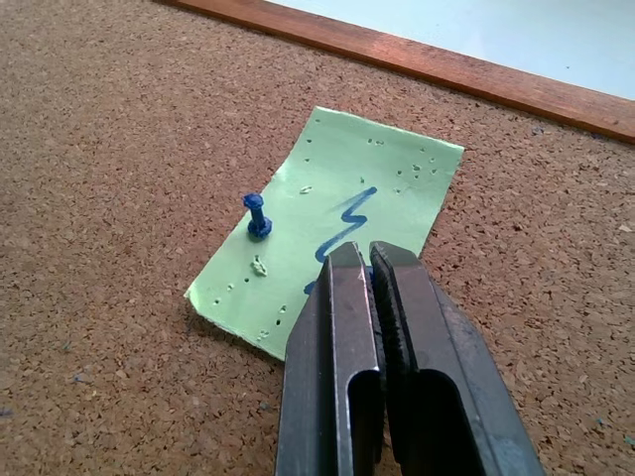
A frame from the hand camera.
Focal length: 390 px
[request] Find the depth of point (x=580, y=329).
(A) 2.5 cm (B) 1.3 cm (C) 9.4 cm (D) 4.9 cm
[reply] (C) 9.4 cm
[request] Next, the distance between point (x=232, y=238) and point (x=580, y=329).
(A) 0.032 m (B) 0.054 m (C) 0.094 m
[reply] (C) 0.094 m
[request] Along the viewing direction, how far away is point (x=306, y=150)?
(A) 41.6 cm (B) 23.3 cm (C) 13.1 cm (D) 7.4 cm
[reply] (C) 13.1 cm
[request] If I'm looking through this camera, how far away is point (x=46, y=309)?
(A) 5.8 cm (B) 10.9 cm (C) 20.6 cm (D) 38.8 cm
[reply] (B) 10.9 cm
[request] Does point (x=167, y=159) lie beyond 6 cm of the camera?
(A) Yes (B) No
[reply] (A) Yes
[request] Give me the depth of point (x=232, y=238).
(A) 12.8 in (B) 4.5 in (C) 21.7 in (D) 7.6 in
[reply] (B) 4.5 in
